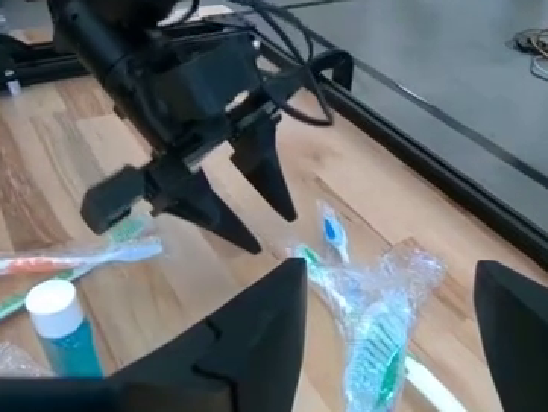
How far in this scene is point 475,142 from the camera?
6.897ft

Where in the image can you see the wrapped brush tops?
(375, 323)

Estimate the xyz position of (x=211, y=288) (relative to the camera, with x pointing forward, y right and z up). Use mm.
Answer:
(383, -45, -62)

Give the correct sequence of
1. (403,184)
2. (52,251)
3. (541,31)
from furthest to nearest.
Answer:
(541,31), (403,184), (52,251)

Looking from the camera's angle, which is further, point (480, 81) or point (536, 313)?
point (480, 81)

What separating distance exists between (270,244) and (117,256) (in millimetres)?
119

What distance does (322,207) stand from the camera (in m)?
0.46

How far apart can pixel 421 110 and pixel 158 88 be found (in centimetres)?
219.3

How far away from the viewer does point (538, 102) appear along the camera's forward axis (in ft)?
7.99

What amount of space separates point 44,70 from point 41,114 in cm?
8.5

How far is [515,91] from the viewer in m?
2.52

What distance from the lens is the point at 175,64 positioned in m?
0.34

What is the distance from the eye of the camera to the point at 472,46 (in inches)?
117.33

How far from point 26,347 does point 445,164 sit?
38.4cm

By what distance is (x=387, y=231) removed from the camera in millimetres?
431

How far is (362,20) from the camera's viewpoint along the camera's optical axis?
325.4 centimetres

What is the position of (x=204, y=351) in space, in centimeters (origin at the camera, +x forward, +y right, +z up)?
(6.7, -0.9, -1.9)

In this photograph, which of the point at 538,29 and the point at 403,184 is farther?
the point at 538,29
